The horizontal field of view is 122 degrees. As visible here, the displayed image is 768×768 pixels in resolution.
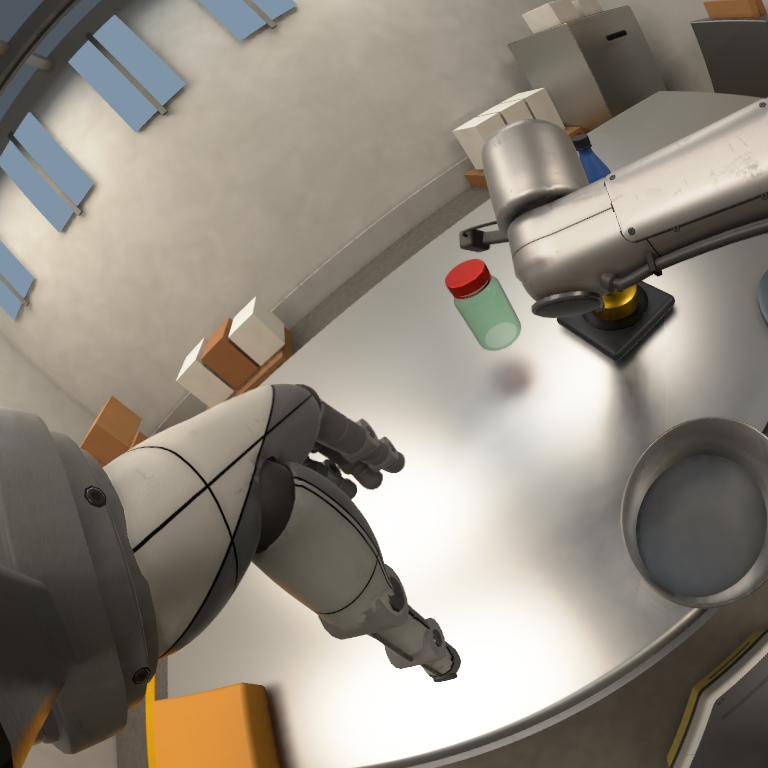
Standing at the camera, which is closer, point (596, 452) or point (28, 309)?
point (596, 452)

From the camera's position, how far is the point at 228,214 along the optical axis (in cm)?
312.5

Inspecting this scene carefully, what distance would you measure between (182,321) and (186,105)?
2.349 meters

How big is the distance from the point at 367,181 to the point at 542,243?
3744mm

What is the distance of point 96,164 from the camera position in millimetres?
2346

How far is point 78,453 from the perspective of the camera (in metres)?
0.045

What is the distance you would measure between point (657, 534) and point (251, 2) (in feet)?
14.601

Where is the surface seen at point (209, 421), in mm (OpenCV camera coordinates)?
(-43, 9, 81)

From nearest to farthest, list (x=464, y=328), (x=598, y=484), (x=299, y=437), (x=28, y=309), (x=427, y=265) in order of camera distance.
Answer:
(x=299, y=437) < (x=598, y=484) < (x=464, y=328) < (x=427, y=265) < (x=28, y=309)

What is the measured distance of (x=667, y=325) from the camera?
36.7 cm

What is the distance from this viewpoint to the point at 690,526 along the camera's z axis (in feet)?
0.749

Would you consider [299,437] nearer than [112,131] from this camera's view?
Yes

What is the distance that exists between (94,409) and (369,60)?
17.316 ft

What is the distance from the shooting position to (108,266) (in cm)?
294.6

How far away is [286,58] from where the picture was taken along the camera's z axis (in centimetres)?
240.2

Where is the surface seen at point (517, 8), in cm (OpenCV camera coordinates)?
(160.7, -451.9, 239.2)

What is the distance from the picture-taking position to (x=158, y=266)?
315.4cm

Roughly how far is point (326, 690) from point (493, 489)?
33.6 centimetres

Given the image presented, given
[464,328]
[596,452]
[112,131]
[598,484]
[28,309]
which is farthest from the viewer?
[28,309]

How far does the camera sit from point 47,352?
121.87 inches

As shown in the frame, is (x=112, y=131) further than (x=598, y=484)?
Yes

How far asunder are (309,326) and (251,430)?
3.617m

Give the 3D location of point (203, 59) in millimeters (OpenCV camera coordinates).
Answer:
(-1756, -3157, 2157)
